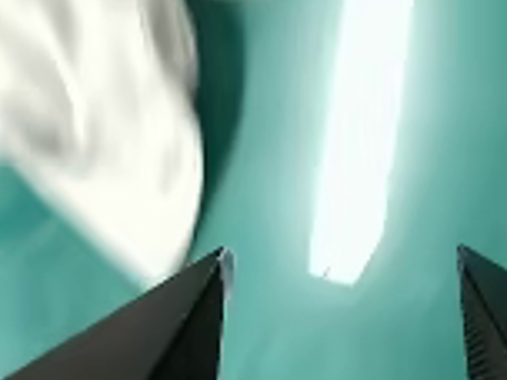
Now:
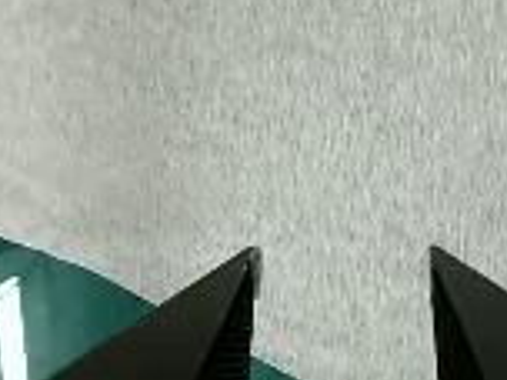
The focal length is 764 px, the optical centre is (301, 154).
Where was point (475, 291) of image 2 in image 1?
on the gripper
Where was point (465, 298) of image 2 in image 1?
on the gripper
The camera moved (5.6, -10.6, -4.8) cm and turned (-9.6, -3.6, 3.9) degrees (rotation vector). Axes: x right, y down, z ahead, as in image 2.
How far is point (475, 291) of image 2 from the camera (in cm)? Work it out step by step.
Match in image 1: it moves with the camera, so can't triangulate
Estimated depth ≈ 13.8 cm
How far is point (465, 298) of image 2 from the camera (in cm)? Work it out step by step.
Match in image 1: it moves with the camera, so can't triangulate
Estimated depth ≈ 13.6 cm
